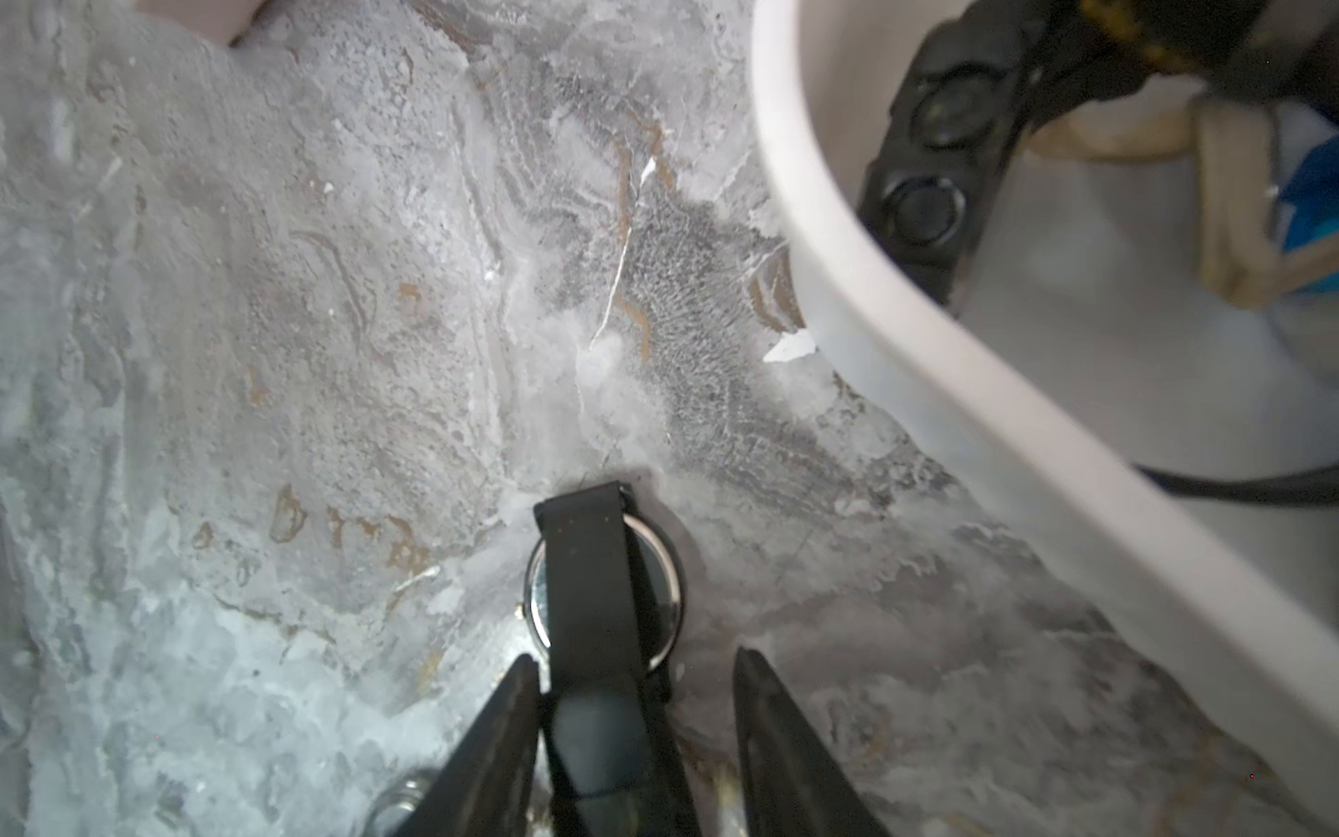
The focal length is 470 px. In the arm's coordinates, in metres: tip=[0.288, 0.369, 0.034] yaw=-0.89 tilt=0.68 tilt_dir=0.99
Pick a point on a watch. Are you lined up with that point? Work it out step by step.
Watch: at (602, 580)
Spot straight below the gripper: (645, 679)
Error right in the picture ≈ -0.010 m
Error up in the picture ≈ 0.018 m
Picture right, in the arm's axes = (cos(yaw), sin(yaw)) = (cos(-0.89), sin(-0.89)) = (0.629, -0.777)
Picture up, in the arm's axes = (-sin(yaw), cos(yaw)) = (0.777, 0.629)
Move = error right × picture right + error up × picture up = -0.010 × (0.629, -0.777) + 0.018 × (0.777, 0.629) = (0.008, 0.019) m
Target = tip + move = (0.288, 0.369) + (0.008, 0.019) = (0.296, 0.388) m
Length of the move = √(0.008² + 0.019²) = 0.021 m
Lined up (within 0.02 m)? 0.021 ≥ 0.02, so no
